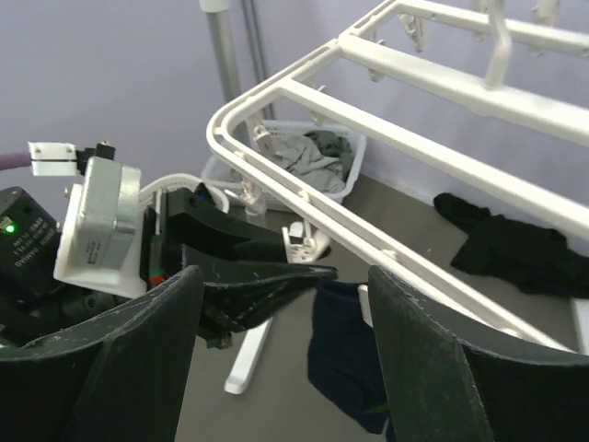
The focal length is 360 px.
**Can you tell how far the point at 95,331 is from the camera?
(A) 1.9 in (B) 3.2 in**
B

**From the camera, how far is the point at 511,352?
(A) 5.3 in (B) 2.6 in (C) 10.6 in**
B

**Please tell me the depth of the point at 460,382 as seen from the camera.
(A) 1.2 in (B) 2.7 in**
B

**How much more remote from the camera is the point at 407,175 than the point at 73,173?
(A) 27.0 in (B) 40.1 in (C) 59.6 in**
A

